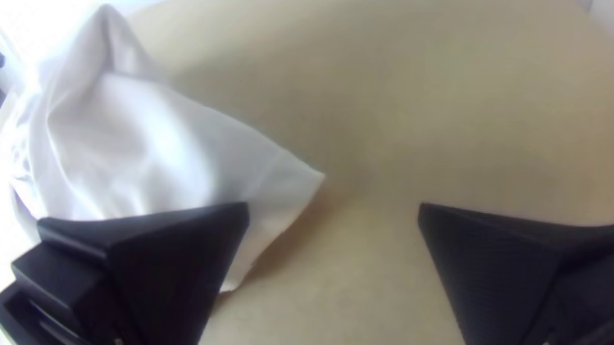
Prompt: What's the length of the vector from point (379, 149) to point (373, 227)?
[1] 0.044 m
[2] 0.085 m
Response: 1

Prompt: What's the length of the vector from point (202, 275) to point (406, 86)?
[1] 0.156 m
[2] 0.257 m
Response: 1

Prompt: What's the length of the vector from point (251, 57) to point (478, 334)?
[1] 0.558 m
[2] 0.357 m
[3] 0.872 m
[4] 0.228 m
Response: 4

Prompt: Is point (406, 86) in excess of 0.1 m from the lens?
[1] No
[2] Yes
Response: 2

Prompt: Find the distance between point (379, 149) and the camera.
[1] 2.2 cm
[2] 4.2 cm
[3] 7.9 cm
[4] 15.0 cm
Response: 4

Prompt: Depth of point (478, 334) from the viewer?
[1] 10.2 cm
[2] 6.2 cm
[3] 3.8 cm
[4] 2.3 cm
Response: 2

